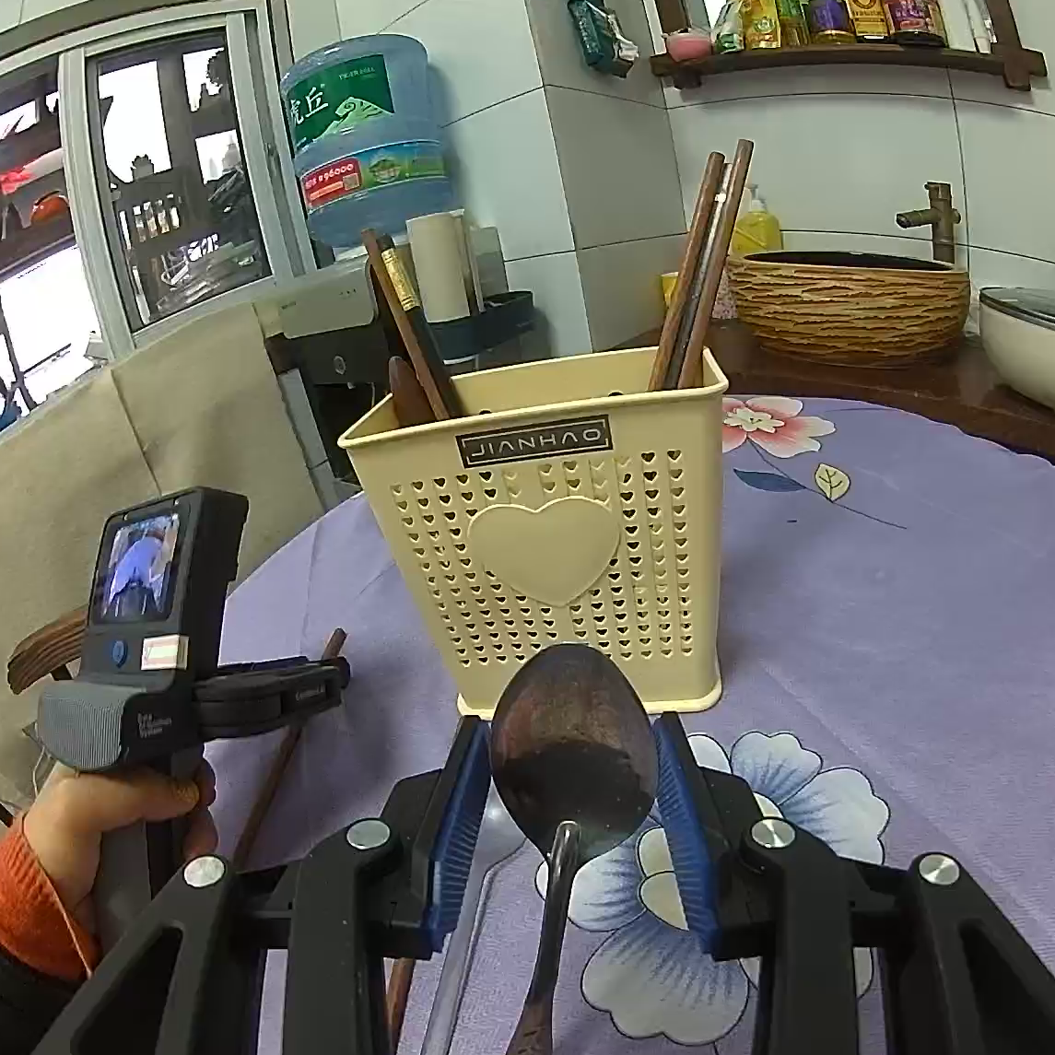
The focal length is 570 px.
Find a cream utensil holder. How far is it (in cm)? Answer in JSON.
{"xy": [548, 525], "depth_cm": 20.7}
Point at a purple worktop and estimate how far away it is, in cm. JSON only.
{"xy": [990, 654], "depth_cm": 23.9}
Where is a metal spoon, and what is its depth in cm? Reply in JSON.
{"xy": [571, 774], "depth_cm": 11.2}
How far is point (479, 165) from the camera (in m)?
0.778
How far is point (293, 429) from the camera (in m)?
0.991
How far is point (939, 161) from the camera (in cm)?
63.7
